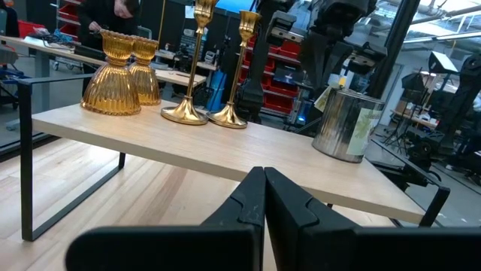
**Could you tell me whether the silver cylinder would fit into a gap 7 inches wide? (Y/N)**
Y

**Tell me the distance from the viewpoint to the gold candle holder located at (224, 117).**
~14.4 inches

